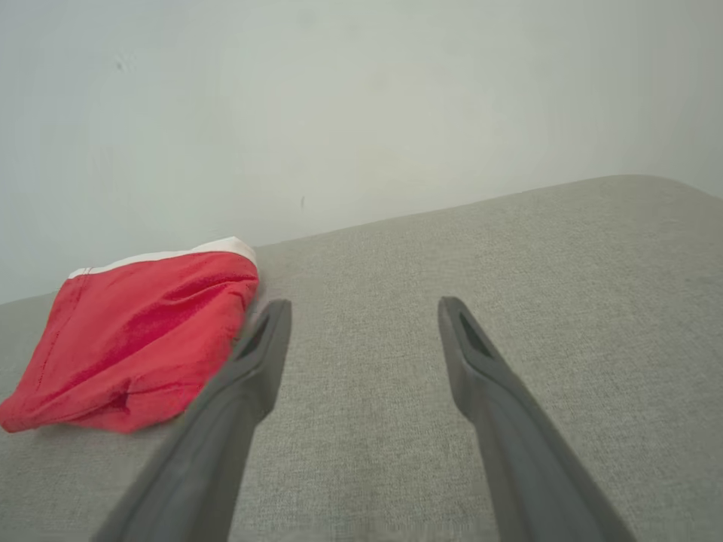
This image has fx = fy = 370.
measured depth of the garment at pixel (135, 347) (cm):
26
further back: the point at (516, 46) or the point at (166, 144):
point at (166, 144)
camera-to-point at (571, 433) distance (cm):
17
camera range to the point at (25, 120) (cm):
57
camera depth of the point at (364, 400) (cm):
21
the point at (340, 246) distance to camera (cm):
40
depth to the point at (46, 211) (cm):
64
